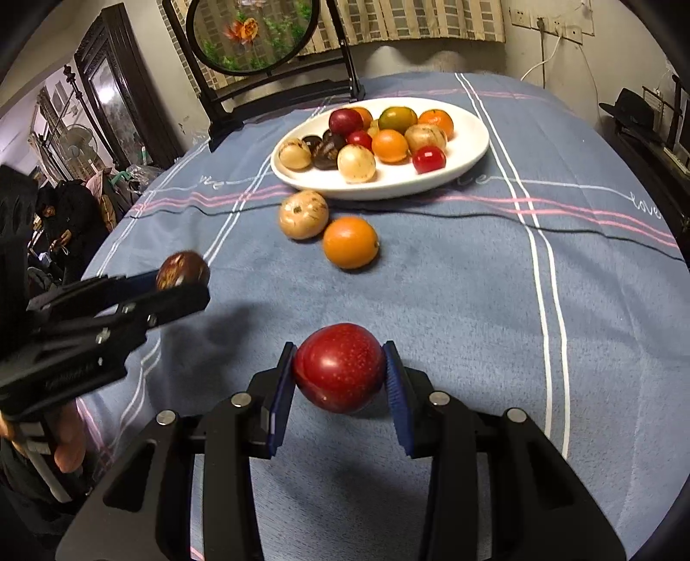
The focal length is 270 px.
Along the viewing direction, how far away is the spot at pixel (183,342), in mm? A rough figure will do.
Somewhere near 193 millimeters.
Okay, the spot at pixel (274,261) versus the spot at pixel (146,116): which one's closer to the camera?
The spot at pixel (274,261).
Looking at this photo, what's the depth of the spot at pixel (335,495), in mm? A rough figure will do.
That's 106 millimeters.
